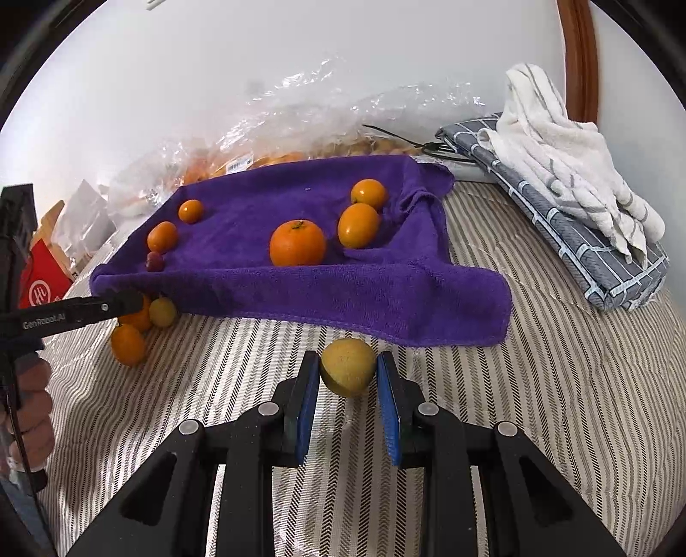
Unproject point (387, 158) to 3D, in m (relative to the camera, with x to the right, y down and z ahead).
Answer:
(0.044, -0.152, 0.272)

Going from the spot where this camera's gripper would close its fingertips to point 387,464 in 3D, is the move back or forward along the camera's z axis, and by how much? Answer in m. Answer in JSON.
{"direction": "back", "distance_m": 0.027}

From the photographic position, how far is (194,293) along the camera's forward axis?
0.554ft

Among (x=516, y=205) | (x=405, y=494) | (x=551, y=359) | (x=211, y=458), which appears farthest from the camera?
(x=516, y=205)

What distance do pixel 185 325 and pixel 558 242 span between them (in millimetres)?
314

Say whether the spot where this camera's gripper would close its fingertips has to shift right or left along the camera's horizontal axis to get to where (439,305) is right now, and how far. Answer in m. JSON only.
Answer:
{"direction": "right", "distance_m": 0.048}

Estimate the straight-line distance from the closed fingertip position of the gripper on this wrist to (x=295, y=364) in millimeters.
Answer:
38

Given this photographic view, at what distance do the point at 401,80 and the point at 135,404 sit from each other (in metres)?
0.48

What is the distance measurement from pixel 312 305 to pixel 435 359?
0.258 ft

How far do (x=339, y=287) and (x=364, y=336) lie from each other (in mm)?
34

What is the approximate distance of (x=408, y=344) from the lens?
0.15 m

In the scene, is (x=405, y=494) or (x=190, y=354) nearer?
(x=405, y=494)

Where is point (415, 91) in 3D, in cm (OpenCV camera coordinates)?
(8.6, -25.6, 25.9)

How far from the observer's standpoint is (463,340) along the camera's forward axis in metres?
0.14

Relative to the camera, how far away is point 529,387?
11.4 centimetres

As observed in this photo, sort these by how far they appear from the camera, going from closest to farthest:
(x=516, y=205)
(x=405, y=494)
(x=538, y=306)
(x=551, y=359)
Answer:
1. (x=405, y=494)
2. (x=551, y=359)
3. (x=538, y=306)
4. (x=516, y=205)

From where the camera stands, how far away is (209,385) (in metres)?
0.14

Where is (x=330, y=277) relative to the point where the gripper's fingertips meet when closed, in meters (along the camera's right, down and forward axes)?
(-0.011, -0.044, 0.015)

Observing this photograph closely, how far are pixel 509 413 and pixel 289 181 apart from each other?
322 mm

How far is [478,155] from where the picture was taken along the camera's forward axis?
241 mm

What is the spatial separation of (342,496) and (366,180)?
244 mm

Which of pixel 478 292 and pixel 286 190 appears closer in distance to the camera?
pixel 478 292

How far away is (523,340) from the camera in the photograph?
13.6 centimetres

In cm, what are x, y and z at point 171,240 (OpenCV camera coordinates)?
(-20.2, -5.8, 24.8)

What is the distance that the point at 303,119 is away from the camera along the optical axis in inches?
13.57

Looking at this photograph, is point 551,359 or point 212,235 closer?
point 551,359

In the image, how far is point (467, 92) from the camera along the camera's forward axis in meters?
0.27
